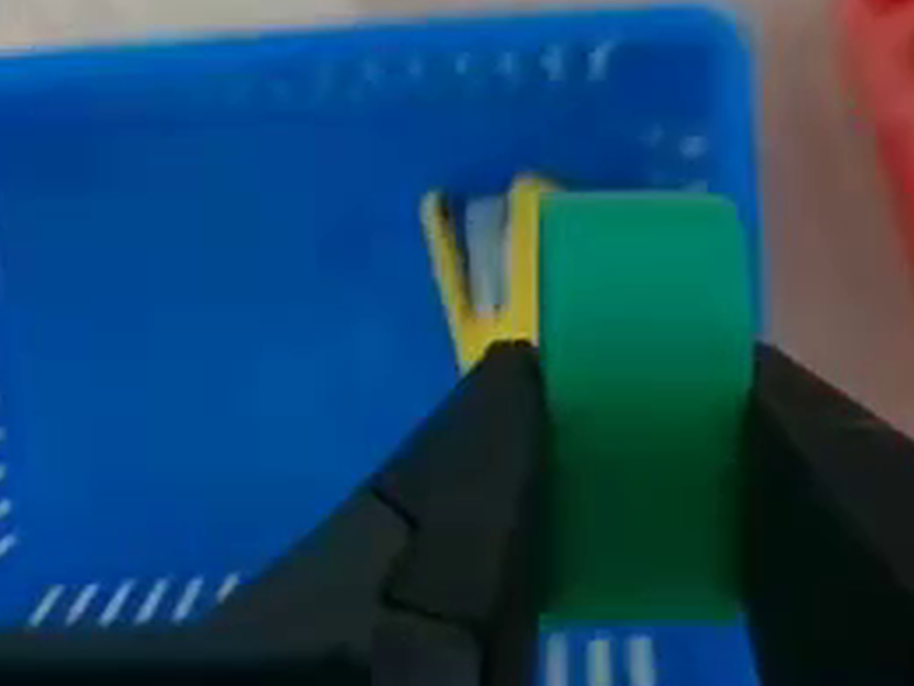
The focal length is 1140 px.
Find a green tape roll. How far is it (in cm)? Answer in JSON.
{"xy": [646, 253], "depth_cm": 9.8}
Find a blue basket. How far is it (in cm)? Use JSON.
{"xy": [85, 327], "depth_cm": 22.1}
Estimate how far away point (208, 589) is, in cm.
22.4
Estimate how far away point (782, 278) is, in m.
0.215
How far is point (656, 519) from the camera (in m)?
0.093
